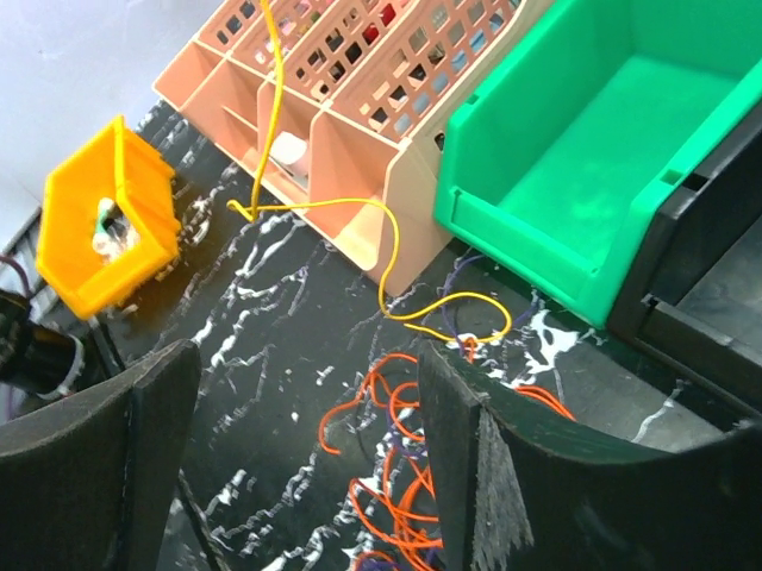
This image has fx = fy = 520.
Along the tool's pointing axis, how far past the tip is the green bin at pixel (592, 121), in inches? 8.1
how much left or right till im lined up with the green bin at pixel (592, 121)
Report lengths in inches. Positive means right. 6.9
